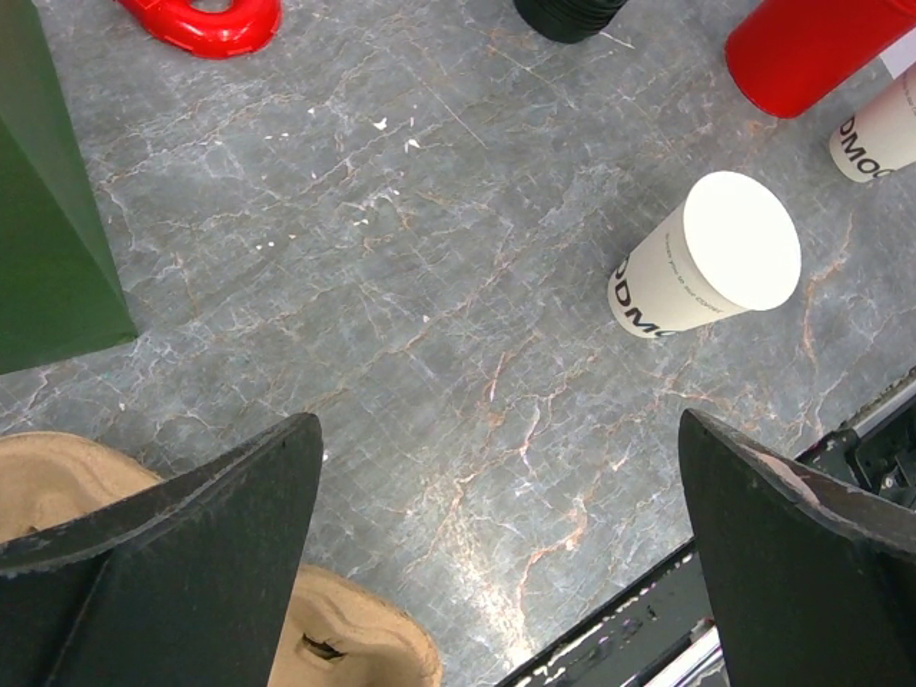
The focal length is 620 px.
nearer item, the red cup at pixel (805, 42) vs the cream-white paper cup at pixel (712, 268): cream-white paper cup
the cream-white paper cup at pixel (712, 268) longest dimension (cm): 11.8
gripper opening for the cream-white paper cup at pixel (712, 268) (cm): 7.6
